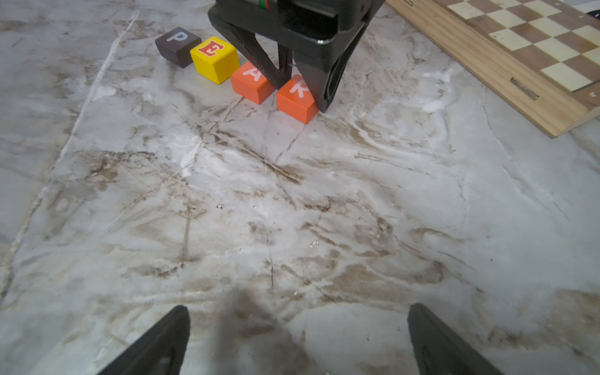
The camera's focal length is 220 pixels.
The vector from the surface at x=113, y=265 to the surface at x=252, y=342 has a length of 0.089 m.
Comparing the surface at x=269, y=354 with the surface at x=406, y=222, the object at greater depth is the surface at x=406, y=222.
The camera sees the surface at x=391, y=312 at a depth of 0.119 m.
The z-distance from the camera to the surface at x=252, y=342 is 0.111 m.
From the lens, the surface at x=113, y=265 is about 0.127 m away.
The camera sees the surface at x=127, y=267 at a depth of 0.126 m.
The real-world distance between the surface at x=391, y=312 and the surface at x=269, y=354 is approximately 0.066 m.
